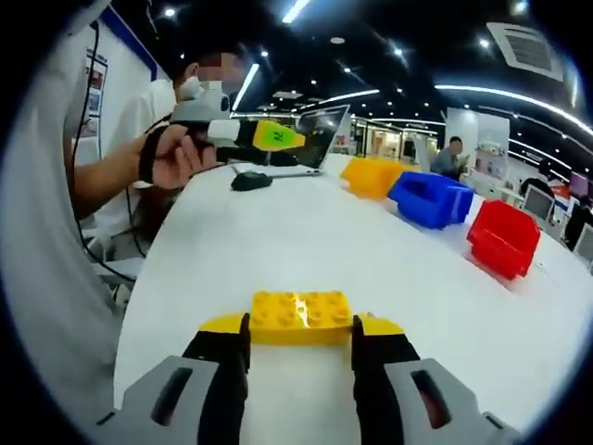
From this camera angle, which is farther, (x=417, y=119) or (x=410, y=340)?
(x=417, y=119)

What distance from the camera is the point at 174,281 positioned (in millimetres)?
150

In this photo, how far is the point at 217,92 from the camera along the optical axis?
19.5 centimetres

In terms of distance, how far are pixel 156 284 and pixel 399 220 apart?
0.354 m

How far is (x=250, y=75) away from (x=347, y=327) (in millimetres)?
5092

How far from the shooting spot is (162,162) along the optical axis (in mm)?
185

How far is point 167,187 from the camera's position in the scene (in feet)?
0.676

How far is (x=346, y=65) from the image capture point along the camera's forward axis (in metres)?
2.923

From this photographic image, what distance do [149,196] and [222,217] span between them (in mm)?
411

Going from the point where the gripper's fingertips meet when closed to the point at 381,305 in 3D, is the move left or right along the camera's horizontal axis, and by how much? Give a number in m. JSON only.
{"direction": "right", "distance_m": 0.054}

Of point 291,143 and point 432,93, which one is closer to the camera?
point 291,143

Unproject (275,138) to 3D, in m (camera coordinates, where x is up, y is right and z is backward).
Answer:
(0.084, -0.025, -0.180)

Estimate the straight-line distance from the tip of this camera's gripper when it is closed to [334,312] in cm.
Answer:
2.0

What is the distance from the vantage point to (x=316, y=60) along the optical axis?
2.888 meters

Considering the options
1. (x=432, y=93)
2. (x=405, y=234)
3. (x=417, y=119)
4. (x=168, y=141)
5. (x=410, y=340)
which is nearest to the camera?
(x=410, y=340)

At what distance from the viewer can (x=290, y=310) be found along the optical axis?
0.111m

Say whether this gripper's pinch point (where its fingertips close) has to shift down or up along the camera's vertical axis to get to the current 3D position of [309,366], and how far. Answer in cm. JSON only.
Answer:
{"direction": "down", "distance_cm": 3.0}

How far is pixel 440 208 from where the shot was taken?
24.9cm

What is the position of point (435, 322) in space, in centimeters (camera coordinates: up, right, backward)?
(-8.0, 10.9, -11.7)

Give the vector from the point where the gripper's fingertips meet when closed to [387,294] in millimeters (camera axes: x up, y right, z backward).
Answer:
(-7, 65, -25)

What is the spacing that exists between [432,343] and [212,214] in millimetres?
325

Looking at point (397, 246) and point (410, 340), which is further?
point (397, 246)

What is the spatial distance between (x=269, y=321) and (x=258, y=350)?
25 mm

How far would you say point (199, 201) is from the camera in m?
0.352

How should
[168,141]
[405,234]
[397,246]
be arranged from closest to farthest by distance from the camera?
1. [168,141]
2. [397,246]
3. [405,234]

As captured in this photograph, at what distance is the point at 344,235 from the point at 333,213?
7.4 cm

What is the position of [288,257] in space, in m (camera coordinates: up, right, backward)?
(-0.035, -0.013, -0.202)
